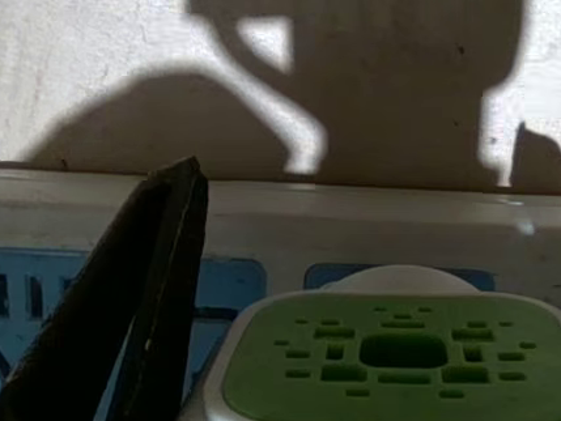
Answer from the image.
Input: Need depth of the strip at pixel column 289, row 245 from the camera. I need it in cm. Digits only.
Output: 16.1
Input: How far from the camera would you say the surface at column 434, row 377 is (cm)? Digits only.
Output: 8.4
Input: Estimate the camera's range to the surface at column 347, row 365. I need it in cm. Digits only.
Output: 8.6
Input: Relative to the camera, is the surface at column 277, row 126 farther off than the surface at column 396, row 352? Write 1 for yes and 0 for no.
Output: 1
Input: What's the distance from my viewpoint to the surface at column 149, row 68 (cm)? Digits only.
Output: 19.4
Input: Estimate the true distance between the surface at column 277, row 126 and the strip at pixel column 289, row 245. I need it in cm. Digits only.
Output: 4.2
